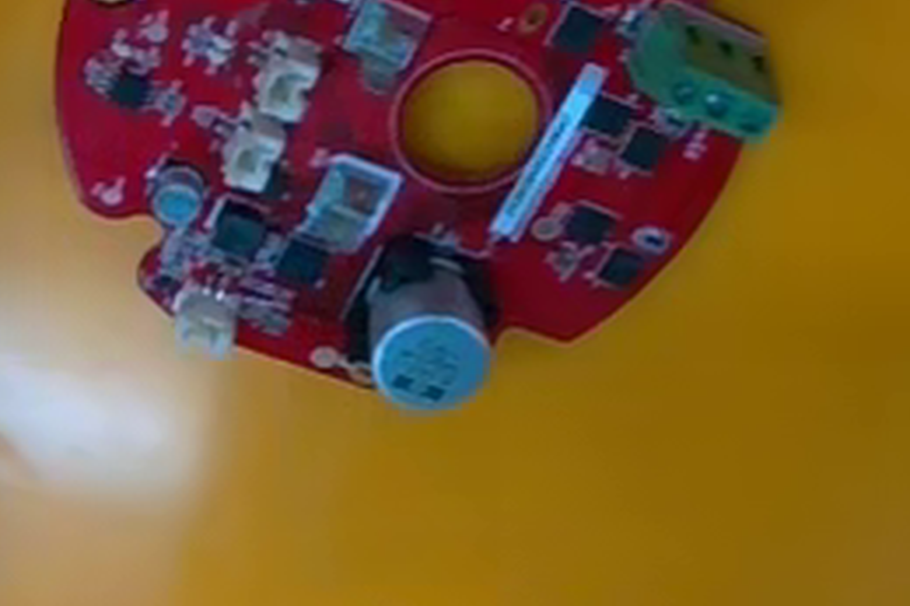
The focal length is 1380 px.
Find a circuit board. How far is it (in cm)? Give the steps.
Position in the image: (250, 40)
Edges: (64, 11), (730, 174)
Span in pixels = √((730 − 64)² + (174 − 11)²) = 686 px
True span ≈ 9.1 cm
Depth = focal length × true span / span in pixels = 1380 × 9.1 / 686 = 18.3 cm
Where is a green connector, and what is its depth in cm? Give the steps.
Position in the image: (684, 61)
Edges: (635, 46), (776, 98)
Span in pixels = √((776 − 635)² + (98 − 46)²) = 150 px
True span ≈ 1.9 cm
Depth = focal length × true span / span in pixels = 1380 × 1.9 / 150 = 17.5 cm
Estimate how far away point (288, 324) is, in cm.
19.5
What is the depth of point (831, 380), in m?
0.205
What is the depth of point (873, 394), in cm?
20.6
